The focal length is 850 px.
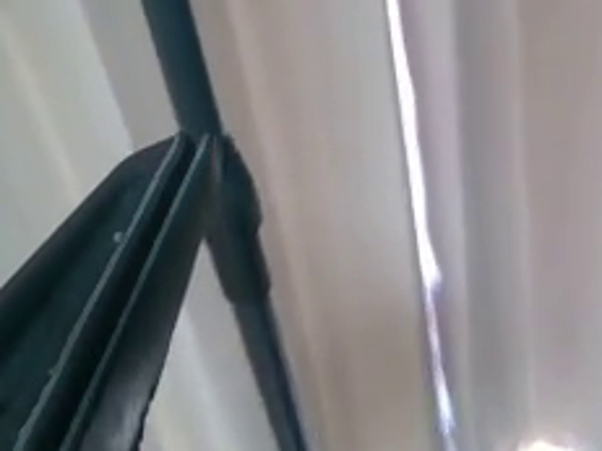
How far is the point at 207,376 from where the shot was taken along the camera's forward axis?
850mm

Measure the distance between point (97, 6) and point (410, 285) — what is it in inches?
14.83

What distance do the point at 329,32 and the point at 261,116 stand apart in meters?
0.109

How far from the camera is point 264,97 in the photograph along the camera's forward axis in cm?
70.0

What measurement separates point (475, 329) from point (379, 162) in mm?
252

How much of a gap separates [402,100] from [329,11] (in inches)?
3.63

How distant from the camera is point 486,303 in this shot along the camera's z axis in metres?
0.855

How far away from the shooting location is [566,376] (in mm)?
996

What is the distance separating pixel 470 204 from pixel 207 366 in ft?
0.978

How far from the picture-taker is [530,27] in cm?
68.6

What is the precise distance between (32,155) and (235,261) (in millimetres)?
364

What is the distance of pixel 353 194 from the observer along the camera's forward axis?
0.745m

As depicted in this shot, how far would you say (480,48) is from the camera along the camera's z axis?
660 millimetres

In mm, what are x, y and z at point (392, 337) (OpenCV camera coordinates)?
(97, 114, 869)

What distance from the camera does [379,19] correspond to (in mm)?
614

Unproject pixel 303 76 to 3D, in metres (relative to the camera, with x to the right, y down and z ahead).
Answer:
(0.005, -0.118, 0.672)

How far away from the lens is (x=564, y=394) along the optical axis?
40.26 inches

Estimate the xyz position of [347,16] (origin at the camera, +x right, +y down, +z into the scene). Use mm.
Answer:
(37, -155, 621)
